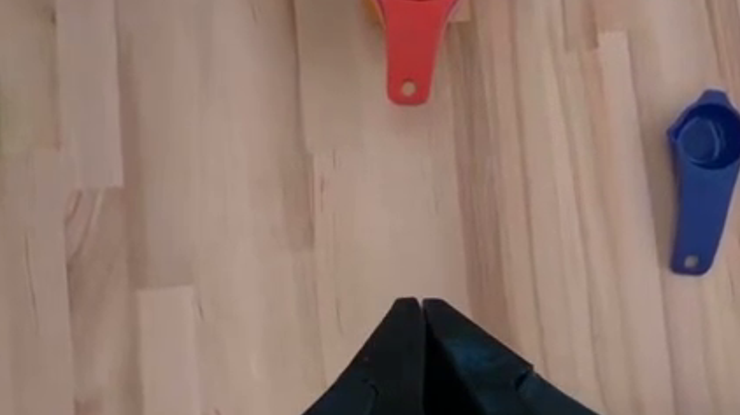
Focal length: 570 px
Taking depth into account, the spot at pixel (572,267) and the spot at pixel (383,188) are 15.4 cm apart.
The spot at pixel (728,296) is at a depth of 42.9 cm.
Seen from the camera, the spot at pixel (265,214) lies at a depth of 43.1 cm.
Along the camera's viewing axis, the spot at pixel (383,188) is 43.5 cm out.
